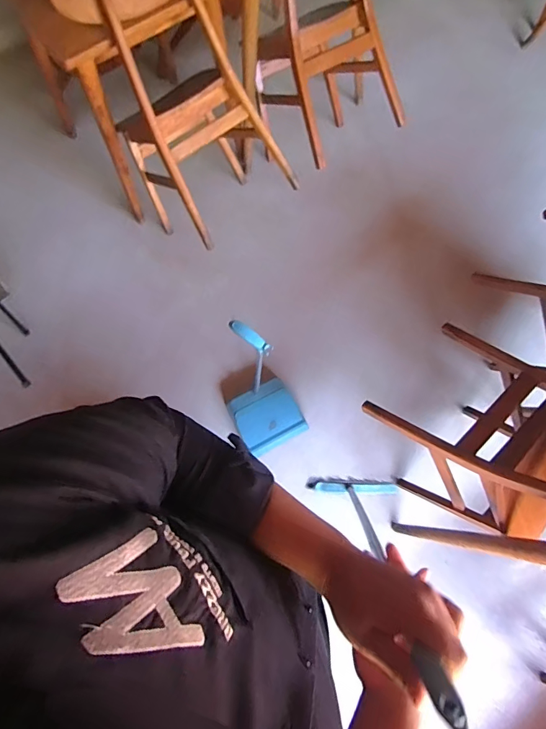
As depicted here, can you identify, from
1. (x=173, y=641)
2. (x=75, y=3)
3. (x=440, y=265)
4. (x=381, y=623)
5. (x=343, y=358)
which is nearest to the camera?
(x=173, y=641)

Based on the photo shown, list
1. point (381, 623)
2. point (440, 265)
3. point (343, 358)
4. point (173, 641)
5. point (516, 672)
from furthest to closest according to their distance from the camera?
point (343, 358)
point (440, 265)
point (516, 672)
point (381, 623)
point (173, 641)

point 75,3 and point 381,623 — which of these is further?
point 75,3

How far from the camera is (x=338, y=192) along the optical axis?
6.614 ft

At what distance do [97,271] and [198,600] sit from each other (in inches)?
73.21

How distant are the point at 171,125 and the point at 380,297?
3.892 ft

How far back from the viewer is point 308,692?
29.1 cm

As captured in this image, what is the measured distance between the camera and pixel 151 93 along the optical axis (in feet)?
6.488

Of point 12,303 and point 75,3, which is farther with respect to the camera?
point 12,303

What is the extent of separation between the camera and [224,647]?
24.1 centimetres

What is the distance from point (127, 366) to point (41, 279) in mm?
503

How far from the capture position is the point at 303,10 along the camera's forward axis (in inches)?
64.86

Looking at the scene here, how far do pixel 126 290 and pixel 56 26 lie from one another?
0.959 m

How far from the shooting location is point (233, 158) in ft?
6.081

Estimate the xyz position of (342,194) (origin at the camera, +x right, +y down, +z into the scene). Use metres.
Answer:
(0.331, -0.814, 2.020)

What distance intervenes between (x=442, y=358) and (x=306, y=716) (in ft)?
5.730

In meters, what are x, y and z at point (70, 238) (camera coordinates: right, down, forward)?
(-0.883, -0.550, 1.841)

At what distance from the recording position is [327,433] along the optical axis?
5.579 feet

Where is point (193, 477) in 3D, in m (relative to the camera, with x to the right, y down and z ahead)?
(-0.076, 0.109, 0.407)

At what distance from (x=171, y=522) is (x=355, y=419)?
147.8 cm

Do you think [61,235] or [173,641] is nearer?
[173,641]

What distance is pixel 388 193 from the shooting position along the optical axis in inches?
78.81

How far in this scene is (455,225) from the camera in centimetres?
187.8
